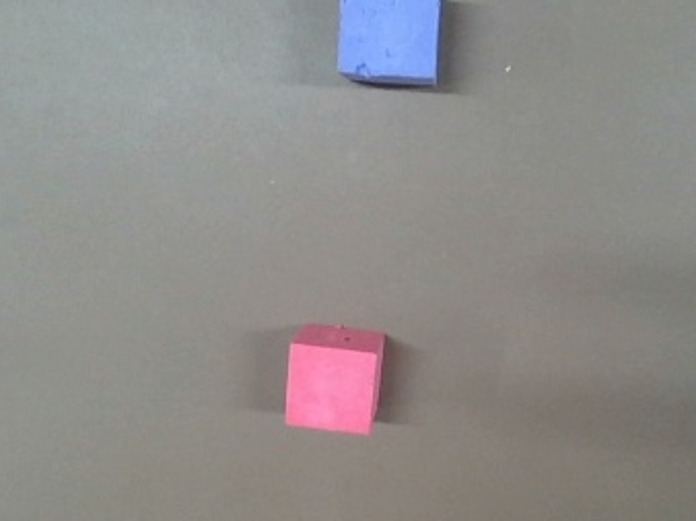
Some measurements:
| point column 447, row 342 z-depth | 23.1 inches. |
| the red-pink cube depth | 21.3 inches. |
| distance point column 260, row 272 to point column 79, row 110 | 6.8 inches. |
